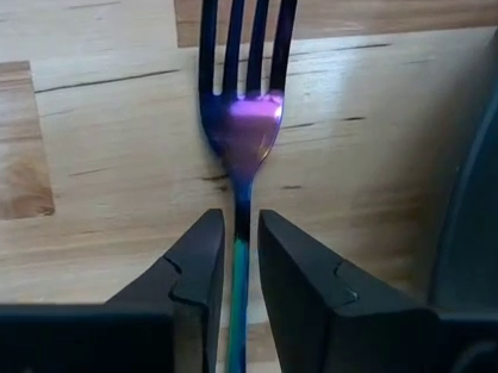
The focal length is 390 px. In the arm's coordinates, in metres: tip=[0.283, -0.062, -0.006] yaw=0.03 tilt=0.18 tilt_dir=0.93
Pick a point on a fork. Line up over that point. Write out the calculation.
Fork: pixel (241, 116)
Going straight down, the gripper lands at: (242, 220)
Error right in the picture: about 0.000 m
Error up in the picture: about 0.031 m
Picture right, in the arm's axes = (cos(yaw), sin(yaw)) = (cos(0.03), sin(0.03)) = (1.000, 0.030)
Picture up, in the arm's axes = (-sin(yaw), cos(yaw)) = (-0.030, 1.000)
Move = error right * picture right + error up * picture up = 0.000 * (1.000, 0.030) + 0.031 * (-0.030, 1.000) = (-0.001, 0.031) m
New position = tip + move = (0.283, -0.062) + (-0.001, 0.031) = (0.282, -0.031) m
Distance to move = sqrt((-0.001)^2 + 0.031^2) = 0.031 m
Lined up already (within 0.02 m)? 0.031 >= 0.02, so no
